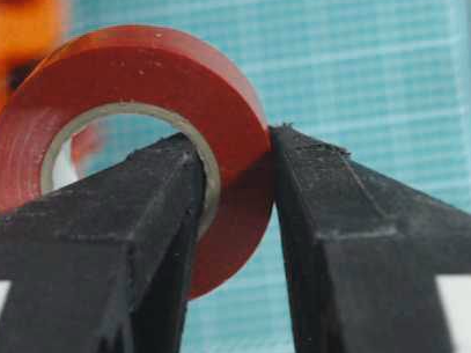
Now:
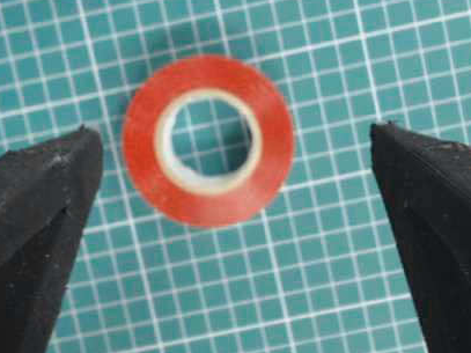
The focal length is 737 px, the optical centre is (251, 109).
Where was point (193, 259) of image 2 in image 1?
hidden
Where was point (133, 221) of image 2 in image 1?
hidden
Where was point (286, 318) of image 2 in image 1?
hidden
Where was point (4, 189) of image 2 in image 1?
on the gripper
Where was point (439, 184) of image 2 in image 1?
on the gripper
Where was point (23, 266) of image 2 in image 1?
on the gripper
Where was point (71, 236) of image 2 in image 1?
on the gripper
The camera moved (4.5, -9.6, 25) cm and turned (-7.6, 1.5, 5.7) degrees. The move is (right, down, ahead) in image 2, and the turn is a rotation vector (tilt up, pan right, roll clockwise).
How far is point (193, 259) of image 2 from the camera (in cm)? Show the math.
Same point in image 1: hidden, so can't triangulate
Estimated depth ≈ 28.1 cm
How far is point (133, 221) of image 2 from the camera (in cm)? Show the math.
Same point in image 1: hidden, so can't triangulate
Estimated depth ≈ 28.1 cm
